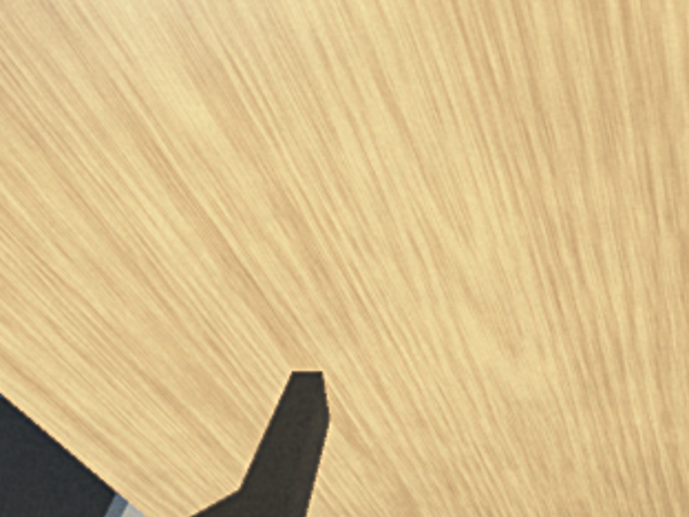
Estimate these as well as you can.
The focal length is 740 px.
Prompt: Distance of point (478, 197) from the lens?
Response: It's roughly 28.6 centimetres from the lens.

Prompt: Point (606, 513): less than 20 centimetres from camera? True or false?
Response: false

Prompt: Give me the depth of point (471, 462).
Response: Maybe 44.3 centimetres.

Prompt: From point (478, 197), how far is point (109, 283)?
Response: approx 20.1 centimetres

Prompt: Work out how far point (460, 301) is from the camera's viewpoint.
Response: Looks like 33.6 centimetres.

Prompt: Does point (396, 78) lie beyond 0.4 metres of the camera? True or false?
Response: false

